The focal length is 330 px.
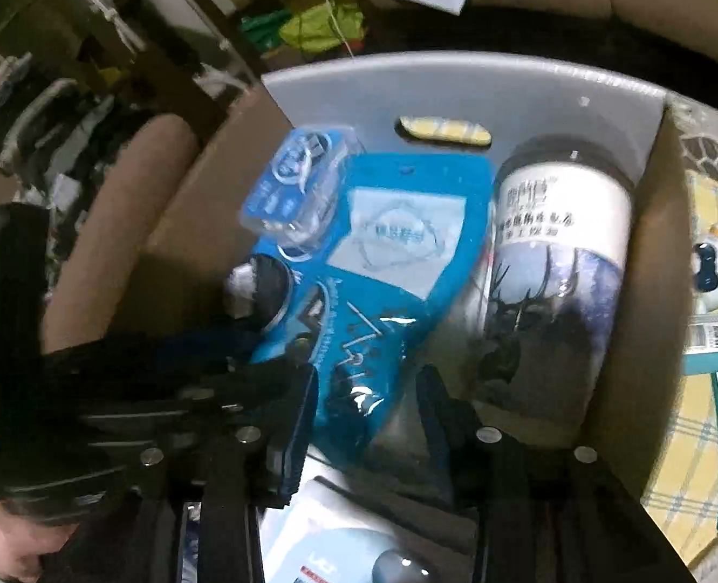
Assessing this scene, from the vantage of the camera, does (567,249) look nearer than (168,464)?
No

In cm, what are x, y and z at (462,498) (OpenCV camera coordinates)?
(2.4, 4.9, 6.5)

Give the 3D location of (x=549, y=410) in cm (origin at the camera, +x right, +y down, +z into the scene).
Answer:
(7.4, 4.7, 10.8)

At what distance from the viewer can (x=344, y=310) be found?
170 millimetres

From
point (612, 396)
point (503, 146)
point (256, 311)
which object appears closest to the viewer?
point (612, 396)

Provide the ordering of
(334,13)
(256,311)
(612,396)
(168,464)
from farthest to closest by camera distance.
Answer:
1. (334,13)
2. (256,311)
3. (612,396)
4. (168,464)

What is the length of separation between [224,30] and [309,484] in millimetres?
1159

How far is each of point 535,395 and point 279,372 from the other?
0.347ft

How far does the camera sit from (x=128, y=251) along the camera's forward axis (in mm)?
558

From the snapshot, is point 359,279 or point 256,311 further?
point 256,311

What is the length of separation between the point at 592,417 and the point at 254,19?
5.243 ft

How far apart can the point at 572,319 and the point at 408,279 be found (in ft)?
0.261

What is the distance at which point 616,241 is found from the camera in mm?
110

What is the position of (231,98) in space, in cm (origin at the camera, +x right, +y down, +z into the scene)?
(-38.8, -57.5, 82.3)

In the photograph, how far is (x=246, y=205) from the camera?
220 mm

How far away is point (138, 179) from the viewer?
546mm

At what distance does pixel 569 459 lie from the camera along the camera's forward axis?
0.215 ft

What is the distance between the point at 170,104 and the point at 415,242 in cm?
71.2

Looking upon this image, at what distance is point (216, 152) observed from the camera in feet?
0.639

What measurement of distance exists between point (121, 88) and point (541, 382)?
2.912 feet

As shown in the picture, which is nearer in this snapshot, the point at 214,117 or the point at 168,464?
the point at 168,464

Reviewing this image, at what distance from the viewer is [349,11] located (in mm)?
753

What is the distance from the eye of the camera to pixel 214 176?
0.654 feet
